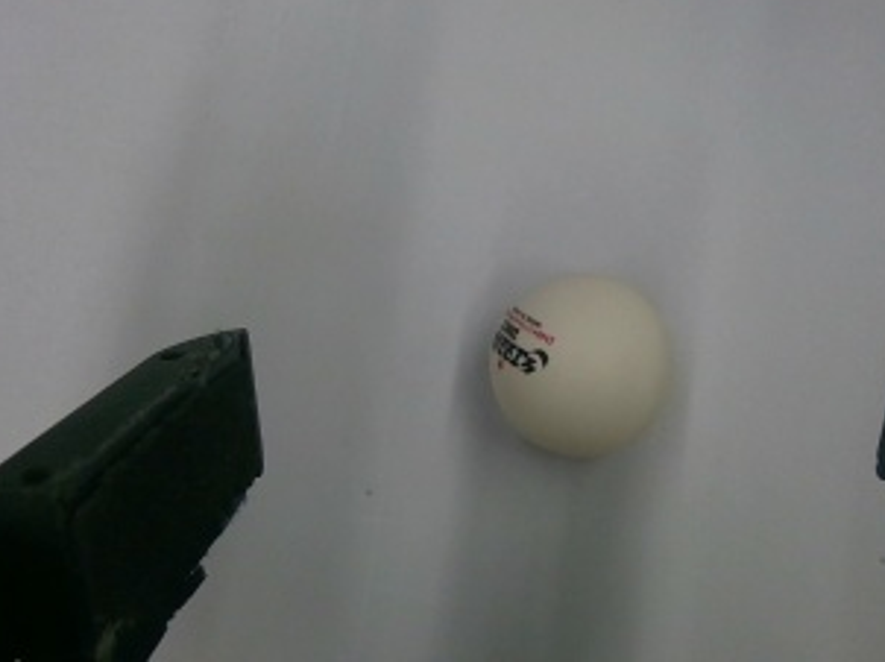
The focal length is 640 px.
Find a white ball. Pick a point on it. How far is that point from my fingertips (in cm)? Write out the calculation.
Where the fingertips would meet: at (570, 347), depth ≈ 11.2 cm
White ball: at (578, 347), depth ≈ 12.5 cm
Forward = object depth − fingertip depth = 12.5 − 11.2 = 1.3 cm
Right of the fingertips ≈ 0.3 cm
Down from the fingertips ≈ 0.1 cm
Straight-line distance = √(forward² + right² + down²) = √(1.3² + 0.3² + 0.1²) = 1.3 cm
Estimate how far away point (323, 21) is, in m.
0.184
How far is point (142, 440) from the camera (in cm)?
6.2
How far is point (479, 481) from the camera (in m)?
0.161
